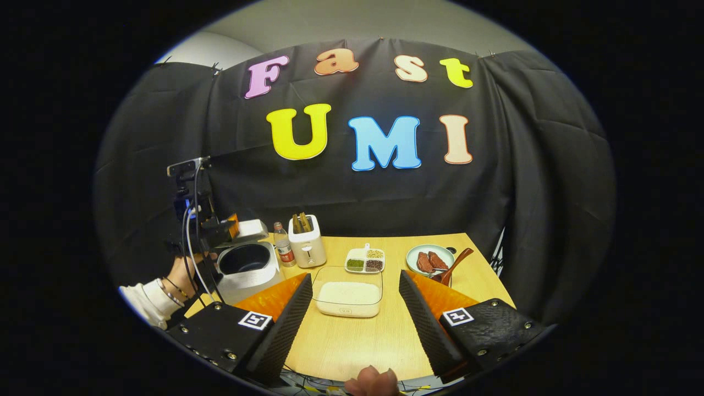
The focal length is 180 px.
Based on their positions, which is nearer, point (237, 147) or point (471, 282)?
point (471, 282)

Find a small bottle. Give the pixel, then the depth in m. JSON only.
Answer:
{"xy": [283, 247], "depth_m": 0.623}

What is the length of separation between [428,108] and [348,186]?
62.6 centimetres

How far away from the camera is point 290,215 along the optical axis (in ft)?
3.03

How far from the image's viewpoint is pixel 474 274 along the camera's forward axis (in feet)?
1.69

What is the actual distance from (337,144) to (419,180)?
45.0 centimetres

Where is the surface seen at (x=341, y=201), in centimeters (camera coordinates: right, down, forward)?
(-6.4, -0.6, 90.2)

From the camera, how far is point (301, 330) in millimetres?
364

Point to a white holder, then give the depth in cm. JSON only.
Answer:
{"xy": [307, 242], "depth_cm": 61.5}

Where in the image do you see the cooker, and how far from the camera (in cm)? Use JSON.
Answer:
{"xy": [245, 263], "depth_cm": 54.9}

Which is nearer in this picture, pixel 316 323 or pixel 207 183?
pixel 316 323

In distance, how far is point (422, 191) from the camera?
2.838 ft

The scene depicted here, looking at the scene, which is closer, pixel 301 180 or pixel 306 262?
pixel 306 262

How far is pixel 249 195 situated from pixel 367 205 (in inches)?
25.90

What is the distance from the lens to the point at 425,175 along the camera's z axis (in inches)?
32.93

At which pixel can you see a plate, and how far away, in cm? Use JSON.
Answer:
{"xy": [412, 264], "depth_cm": 64.5}

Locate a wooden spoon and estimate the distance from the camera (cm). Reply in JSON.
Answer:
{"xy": [454, 263], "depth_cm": 45.9}

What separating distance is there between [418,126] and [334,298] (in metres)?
0.90

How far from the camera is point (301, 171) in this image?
842 millimetres

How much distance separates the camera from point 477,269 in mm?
543

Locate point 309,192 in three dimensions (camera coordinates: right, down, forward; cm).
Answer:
(-22.6, -5.3, 88.2)

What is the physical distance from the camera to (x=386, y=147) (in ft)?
2.64
